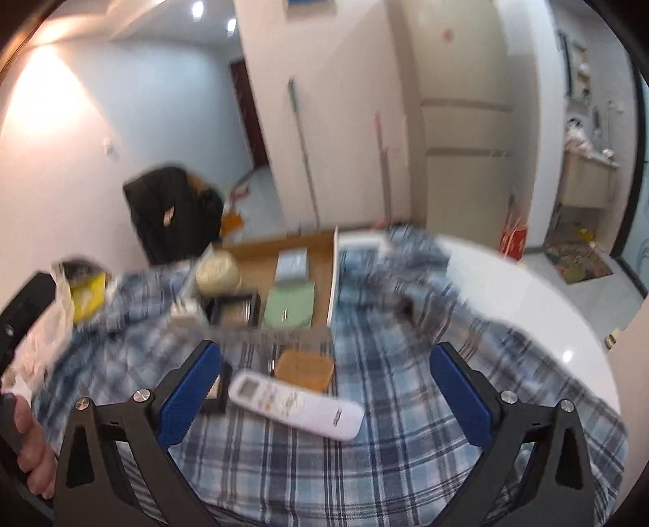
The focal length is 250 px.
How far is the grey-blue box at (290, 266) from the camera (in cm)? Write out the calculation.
Physical span ≈ 5.0 cm
Edge pixels: (276, 268), (308, 264)
Span in the image = sqrt((308 - 276)^2 + (268 - 264)^2) = 32 px
Depth = focal length * physical span / span in the image = 250 * 5.0 / 32 = 39.1 cm
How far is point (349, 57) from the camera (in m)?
1.103
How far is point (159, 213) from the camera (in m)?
1.299
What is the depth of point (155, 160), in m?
1.873
